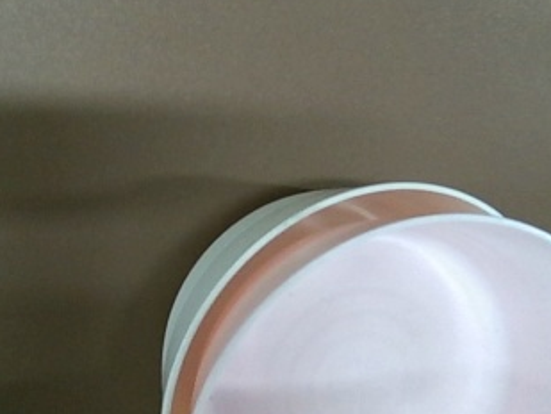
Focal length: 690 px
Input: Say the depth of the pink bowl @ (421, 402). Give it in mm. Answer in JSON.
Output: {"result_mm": 214}
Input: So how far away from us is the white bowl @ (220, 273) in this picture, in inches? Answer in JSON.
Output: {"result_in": 7.0}
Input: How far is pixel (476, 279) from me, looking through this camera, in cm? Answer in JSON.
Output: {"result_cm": 20.3}
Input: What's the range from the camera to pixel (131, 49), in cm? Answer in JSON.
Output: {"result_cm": 18.2}
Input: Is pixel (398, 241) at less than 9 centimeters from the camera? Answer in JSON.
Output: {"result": false}
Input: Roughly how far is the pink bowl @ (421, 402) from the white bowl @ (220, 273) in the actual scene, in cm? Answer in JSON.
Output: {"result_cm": 8.1}
